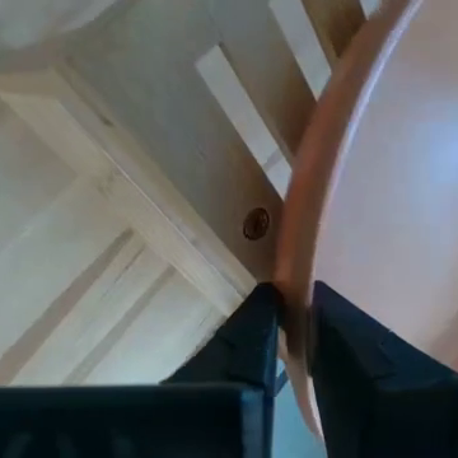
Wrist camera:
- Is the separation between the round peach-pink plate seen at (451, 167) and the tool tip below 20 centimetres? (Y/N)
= Y
